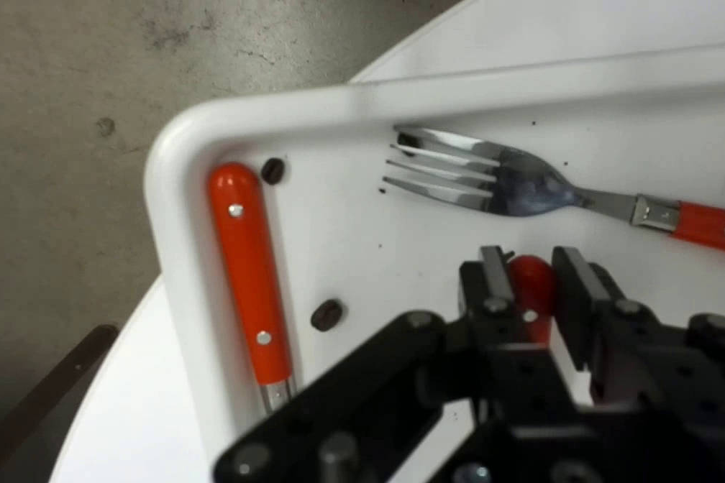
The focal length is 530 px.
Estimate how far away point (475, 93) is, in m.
0.167
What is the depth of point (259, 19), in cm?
88.8
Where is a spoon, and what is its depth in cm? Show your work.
Position in the image: (533, 290)
Edges: (526, 255), (549, 343)
Apparent size = √((549 − 526)² + (343 − 255)²) = 91 px
Real size ≈ 2.9 cm
Depth = focal length × real size / apparent size = 530 × 2.9 / 91 = 16.9 cm
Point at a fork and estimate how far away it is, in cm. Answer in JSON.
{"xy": [534, 184], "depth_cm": 19.1}
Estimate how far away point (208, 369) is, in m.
0.184
